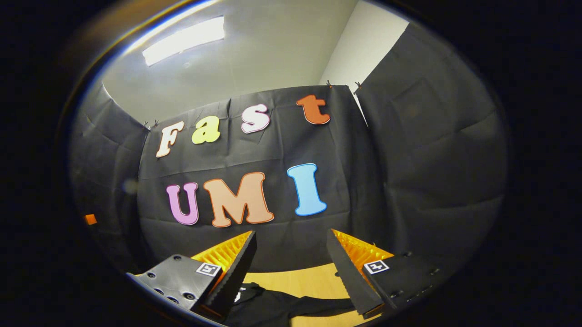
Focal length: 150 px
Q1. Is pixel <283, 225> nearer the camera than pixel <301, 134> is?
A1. Yep.

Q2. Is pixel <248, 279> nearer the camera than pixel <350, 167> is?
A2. Yep.

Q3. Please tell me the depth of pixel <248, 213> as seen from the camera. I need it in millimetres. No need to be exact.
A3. 726

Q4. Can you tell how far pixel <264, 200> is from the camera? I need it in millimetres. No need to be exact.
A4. 748

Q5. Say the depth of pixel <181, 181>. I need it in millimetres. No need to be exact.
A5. 768

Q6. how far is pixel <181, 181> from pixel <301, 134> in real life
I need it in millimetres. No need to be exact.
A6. 814

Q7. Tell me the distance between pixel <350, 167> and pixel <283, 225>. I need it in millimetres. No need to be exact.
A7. 507

